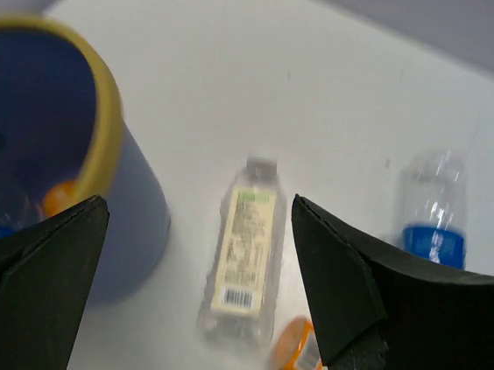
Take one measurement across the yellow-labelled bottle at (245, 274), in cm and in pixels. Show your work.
True span ≈ 26.0 cm
Opposite edges: (230, 349), (268, 160)
Span in the image = sqrt((268 - 230)^2 + (349 - 160)^2) = 193 px
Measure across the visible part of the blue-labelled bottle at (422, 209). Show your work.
True span ≈ 8.7 cm
Opposite edges: (396, 209), (466, 209)
Span in the image = 466 - 396 = 70 px
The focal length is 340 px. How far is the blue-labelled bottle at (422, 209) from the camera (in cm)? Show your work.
Depth = focal length * true span / span in the image = 340 * 8.7 / 70 = 42.3 cm
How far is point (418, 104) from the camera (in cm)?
52.5
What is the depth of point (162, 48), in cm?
64.9
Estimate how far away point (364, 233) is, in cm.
10.2
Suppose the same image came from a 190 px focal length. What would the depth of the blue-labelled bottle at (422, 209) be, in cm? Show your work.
Depth = focal length * true span / span in the image = 190 * 8.7 / 70 = 23.6 cm
